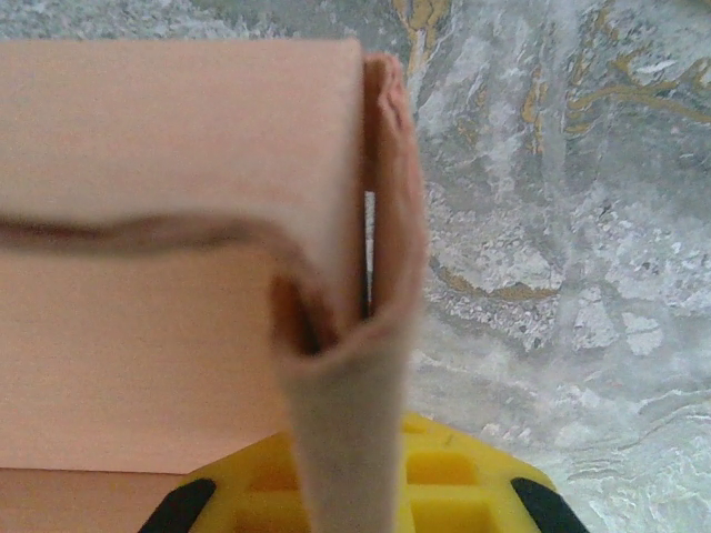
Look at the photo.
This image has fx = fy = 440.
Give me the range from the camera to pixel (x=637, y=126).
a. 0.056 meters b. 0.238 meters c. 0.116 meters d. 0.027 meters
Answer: c
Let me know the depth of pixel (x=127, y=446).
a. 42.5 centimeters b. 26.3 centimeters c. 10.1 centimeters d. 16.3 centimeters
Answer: c
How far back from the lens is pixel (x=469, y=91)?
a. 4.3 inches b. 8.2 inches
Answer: a
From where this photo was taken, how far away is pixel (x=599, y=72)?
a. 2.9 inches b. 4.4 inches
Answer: b
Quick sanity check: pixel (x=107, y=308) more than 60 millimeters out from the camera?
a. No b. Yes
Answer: b
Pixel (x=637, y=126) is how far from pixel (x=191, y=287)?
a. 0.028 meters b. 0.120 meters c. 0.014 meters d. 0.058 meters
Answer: b
